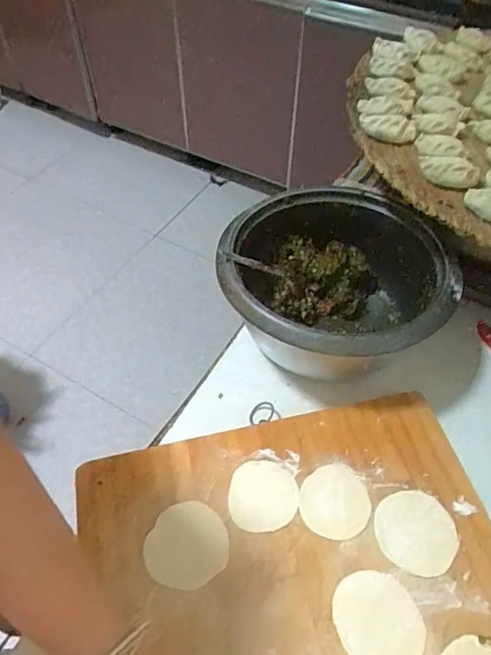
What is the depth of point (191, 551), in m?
0.434
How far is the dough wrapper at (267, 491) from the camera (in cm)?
46.4
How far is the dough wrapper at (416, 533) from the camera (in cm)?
44.7
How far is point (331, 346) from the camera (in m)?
0.510
